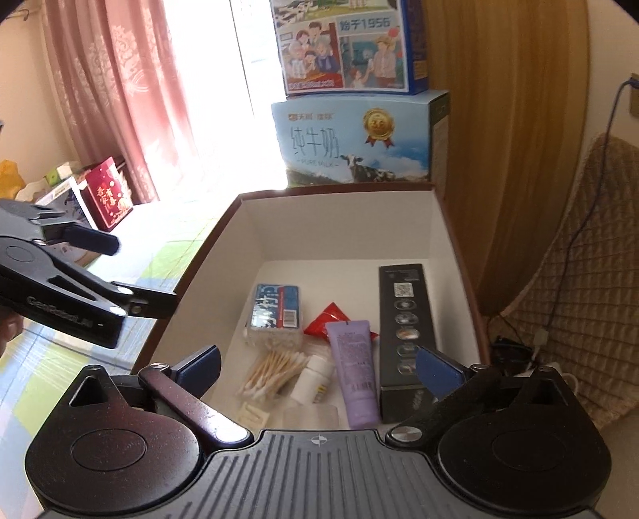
### Estimate the extra distance from the camera to point (321, 263) compared with point (285, 395). Tell me briefly.
Estimated 13.9cm.

### Q: distance between point (321, 263) and point (489, 336)? Tell me briefly.
Estimated: 47.5cm.

### Is point (489, 336) nearer to the camera than point (387, 62), or the other way round? Answer in a sentence.
The closer one is point (387, 62).

### which one is more distant point (422, 32) or point (445, 66)
Answer in a sentence.
Point (445, 66) is further.

